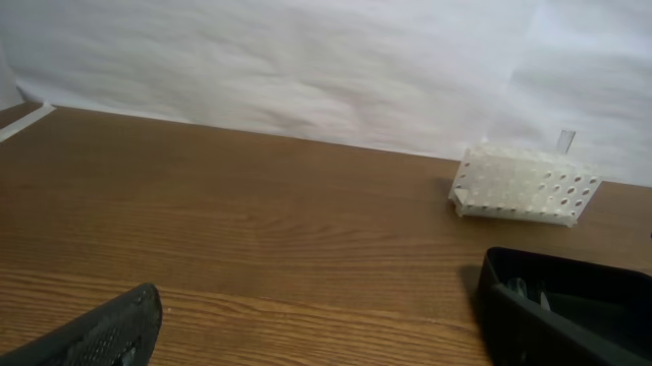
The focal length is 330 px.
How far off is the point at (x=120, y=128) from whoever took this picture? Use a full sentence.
From where the picture was taken, the point at (x=120, y=128) is about 57.9 cm away.
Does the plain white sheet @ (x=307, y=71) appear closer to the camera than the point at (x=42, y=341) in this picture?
no
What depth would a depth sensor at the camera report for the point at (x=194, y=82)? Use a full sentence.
The distance between the lens and the point at (x=194, y=82) is 59.2 cm.
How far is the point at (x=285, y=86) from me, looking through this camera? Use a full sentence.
The point at (x=285, y=86) lies at roughly 58.8 cm from the camera.
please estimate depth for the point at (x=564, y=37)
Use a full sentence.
From the lens, the point at (x=564, y=37) is about 52.8 cm away.
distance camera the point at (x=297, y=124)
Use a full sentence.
The distance between the lens and the point at (x=297, y=124) is 62.1 cm.
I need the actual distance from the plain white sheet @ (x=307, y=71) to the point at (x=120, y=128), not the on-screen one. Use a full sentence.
The point at (x=120, y=128) lies at a distance from the plain white sheet @ (x=307, y=71) of about 34.4 cm.
